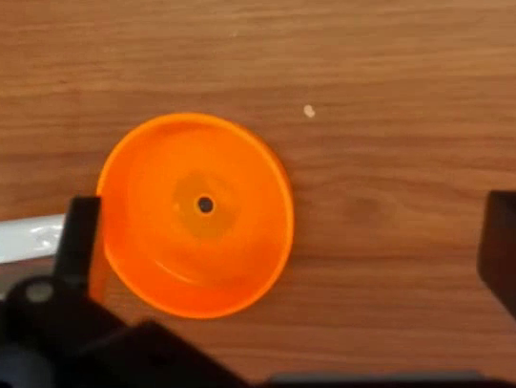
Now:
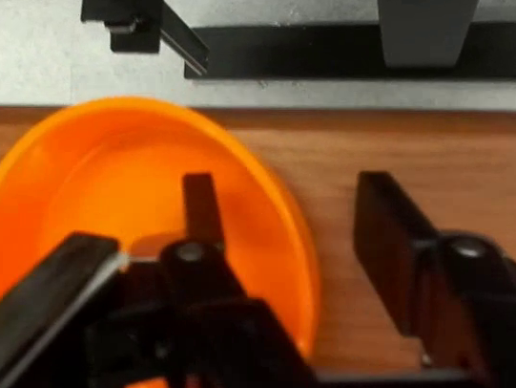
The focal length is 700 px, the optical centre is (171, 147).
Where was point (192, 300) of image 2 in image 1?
on the gripper
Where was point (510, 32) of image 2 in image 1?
out of view
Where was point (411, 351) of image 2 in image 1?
on the gripper
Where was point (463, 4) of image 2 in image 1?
out of view
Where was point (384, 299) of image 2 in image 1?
on the gripper
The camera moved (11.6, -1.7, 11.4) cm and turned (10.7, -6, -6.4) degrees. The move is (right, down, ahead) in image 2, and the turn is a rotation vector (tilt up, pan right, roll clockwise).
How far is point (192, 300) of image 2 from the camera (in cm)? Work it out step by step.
In image 1: it moves with the camera, so can't triangulate
Depth by eye ≈ 11.1 cm
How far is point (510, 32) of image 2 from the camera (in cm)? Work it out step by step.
In image 1: out of view, so can't triangulate
Depth by eye ≈ 85.8 cm
